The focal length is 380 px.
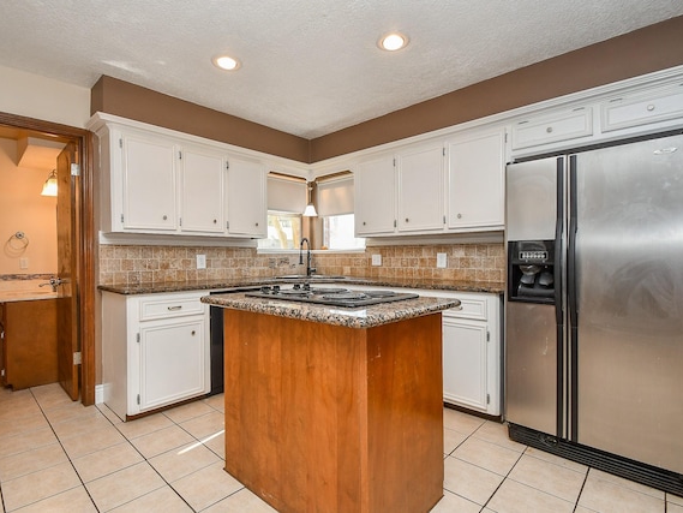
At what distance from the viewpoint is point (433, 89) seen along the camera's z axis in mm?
3162

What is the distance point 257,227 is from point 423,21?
91.0 inches

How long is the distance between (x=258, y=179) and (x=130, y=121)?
4.16ft

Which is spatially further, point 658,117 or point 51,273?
point 51,273

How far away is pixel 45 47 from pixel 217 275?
84.9 inches

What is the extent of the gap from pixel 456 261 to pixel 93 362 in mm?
3132

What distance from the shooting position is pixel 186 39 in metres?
2.32

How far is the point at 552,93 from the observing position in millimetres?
2685

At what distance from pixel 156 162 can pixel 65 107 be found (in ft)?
2.56

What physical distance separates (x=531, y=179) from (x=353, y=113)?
6.28 ft

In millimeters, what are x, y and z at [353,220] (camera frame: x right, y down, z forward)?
(129, -407, 4264)

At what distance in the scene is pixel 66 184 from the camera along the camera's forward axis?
3.10 meters

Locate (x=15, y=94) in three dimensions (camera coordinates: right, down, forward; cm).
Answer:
(-235, -117, 260)

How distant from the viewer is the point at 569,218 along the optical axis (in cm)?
219

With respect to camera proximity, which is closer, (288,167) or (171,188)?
(171,188)

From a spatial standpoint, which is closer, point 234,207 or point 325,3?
point 325,3

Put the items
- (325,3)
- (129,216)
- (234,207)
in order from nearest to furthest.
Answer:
(325,3), (129,216), (234,207)

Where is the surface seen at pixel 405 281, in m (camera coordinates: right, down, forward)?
(0.55, 0.22, 3.31)

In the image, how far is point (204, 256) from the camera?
11.8ft

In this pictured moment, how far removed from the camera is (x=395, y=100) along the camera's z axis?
3.37 m

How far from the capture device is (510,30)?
2.34 metres

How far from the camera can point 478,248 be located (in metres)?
3.24

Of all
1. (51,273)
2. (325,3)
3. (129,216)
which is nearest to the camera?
(325,3)
